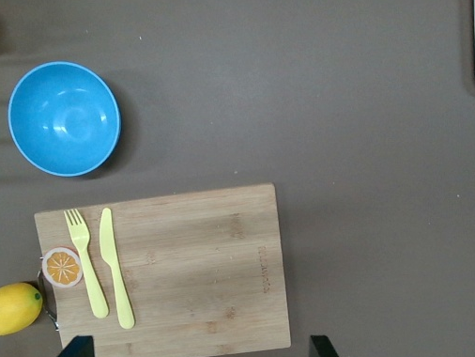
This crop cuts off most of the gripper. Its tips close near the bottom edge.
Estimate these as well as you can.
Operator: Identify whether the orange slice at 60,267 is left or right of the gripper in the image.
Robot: left
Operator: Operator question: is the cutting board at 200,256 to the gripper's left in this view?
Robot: yep
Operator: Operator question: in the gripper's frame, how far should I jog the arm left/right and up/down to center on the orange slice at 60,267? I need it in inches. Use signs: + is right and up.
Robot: -9, -2
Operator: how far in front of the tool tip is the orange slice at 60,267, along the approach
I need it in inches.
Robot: 13
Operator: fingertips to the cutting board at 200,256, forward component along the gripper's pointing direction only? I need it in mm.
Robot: 336
